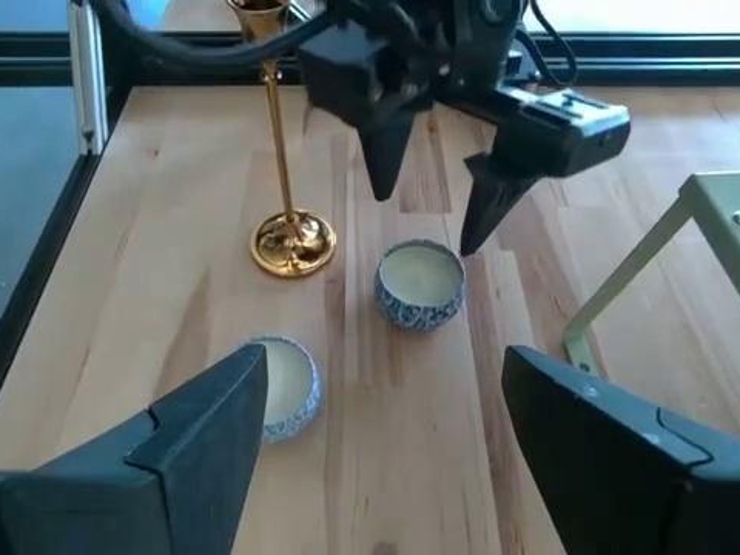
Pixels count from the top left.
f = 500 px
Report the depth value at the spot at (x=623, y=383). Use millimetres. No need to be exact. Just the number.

334

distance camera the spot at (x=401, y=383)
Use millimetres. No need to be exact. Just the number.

329

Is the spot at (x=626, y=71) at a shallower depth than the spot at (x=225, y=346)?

No

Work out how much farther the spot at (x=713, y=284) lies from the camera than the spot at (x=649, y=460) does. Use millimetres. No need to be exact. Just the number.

319

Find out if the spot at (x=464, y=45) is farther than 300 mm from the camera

No

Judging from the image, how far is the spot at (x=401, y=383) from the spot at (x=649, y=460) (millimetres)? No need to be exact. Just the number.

269

